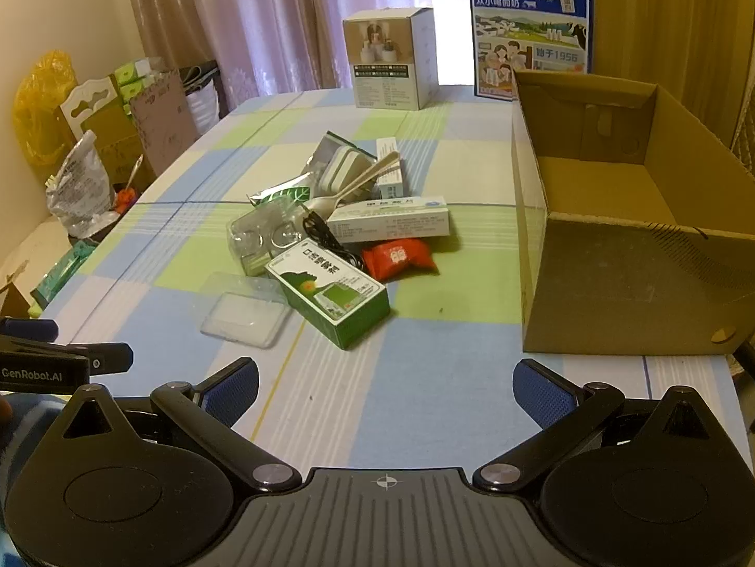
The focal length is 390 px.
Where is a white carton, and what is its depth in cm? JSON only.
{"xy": [402, 217], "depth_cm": 37.3}
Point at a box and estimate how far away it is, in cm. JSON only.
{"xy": [653, 247], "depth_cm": 19.7}
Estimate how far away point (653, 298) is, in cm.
22.1
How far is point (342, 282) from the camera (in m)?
0.33
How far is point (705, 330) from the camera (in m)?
0.23
